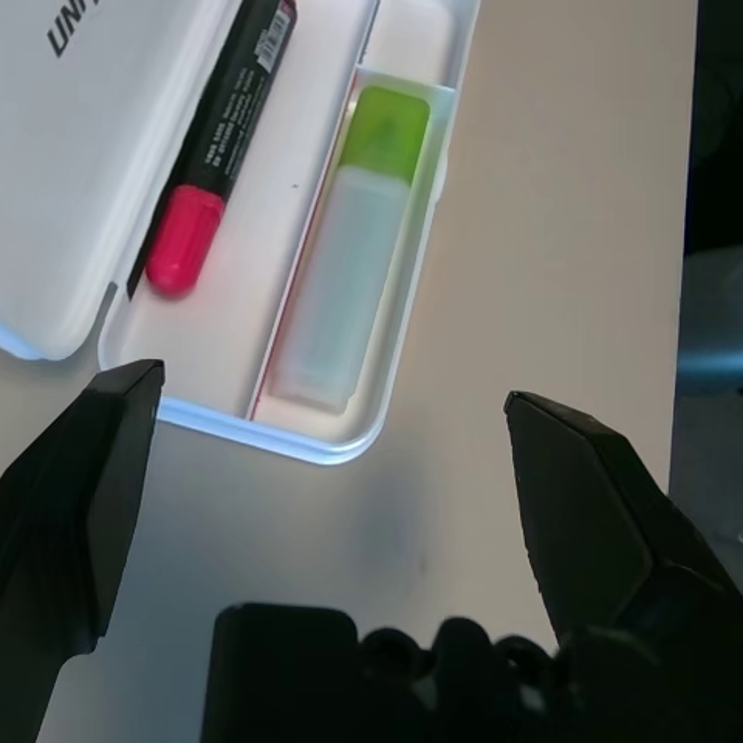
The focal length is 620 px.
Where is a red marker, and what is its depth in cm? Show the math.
Position in the image: (236, 96)
Opposite edges: (190, 133), (245, 153)
Apparent size = sqrt((245 - 190)**2 + (153 - 133)**2) = 59 px
Real size ~ 1.9 cm
Depth = focal length * real size / apparent size = 620 * 1.9 / 59 = 20.0 cm
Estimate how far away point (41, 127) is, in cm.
15.6
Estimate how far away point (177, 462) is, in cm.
18.1
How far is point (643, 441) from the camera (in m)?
0.183
